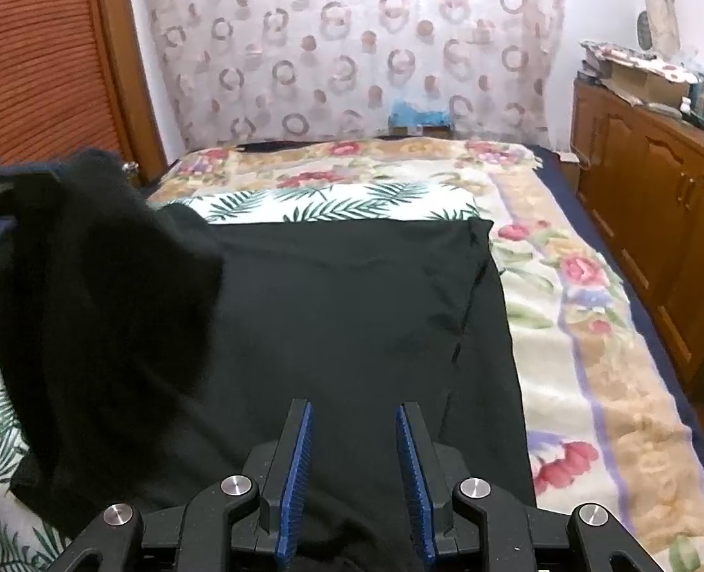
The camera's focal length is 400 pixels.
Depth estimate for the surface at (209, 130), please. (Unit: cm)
220

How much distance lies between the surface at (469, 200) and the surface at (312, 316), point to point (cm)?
25

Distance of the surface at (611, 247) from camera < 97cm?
no

